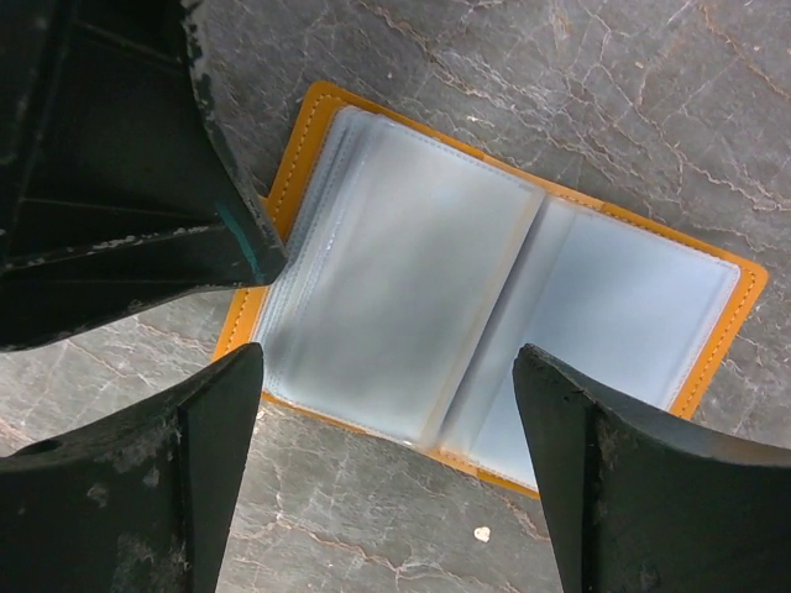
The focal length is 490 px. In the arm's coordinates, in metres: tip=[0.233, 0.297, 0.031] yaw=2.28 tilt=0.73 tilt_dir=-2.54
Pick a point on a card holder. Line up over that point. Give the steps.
Card holder: at (438, 258)
Where the gripper would land: (383, 347)
Error right in the picture ≈ 0.018 m
Error up in the picture ≈ 0.028 m
Picture right, in the arm's axes = (cos(yaw), sin(yaw)) = (cos(2.28), sin(2.28)) = (-0.651, 0.759)
Picture up, in the arm's axes = (-sin(yaw), cos(yaw)) = (-0.759, -0.651)
Move = error right × picture right + error up × picture up = 0.018 × (-0.651, 0.759) + 0.028 × (-0.759, -0.651) = (-0.033, -0.005) m
Goal = tip + move = (0.233, 0.297) + (-0.033, -0.005) = (0.200, 0.292) m
Length of the move = √((-0.033)² + (-0.005)²) = 0.033 m
Lined up before the move (within 0.02 m)? 0.033 ≥ 0.02, so no
